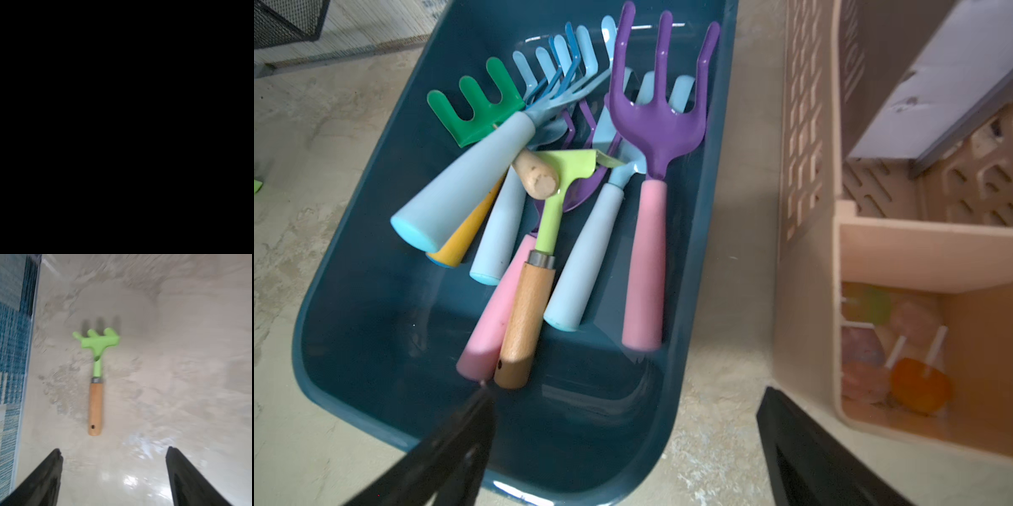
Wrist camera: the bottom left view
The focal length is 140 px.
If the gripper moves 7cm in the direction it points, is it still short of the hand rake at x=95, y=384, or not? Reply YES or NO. YES
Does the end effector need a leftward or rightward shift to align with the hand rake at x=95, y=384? left
